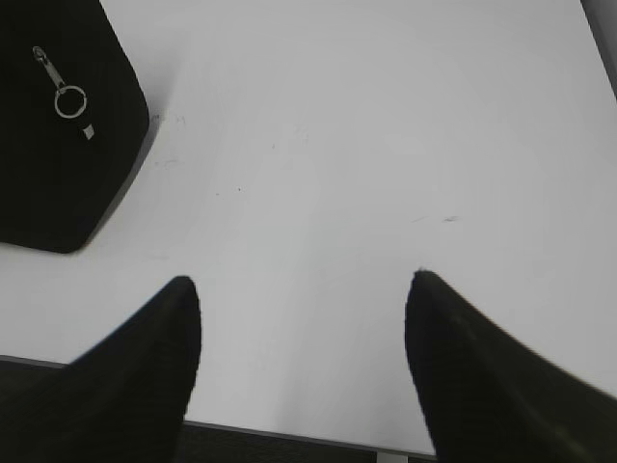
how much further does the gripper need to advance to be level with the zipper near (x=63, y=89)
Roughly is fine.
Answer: 0.23 meters
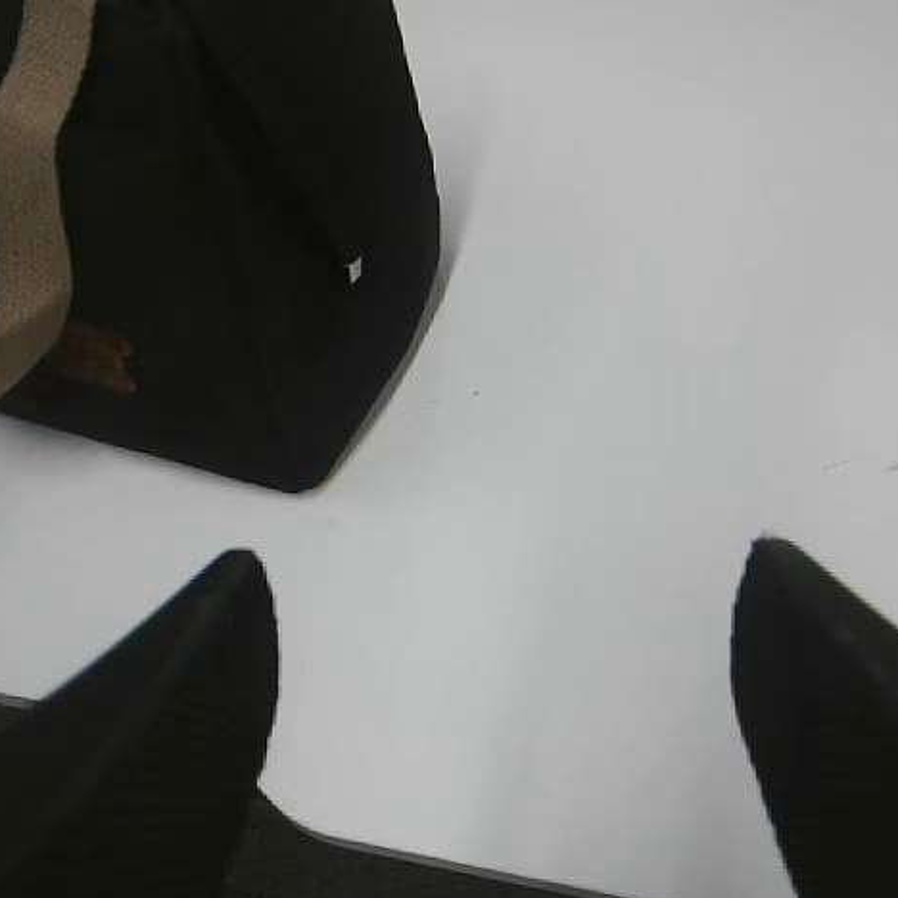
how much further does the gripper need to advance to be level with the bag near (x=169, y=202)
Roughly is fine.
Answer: 0.21 meters
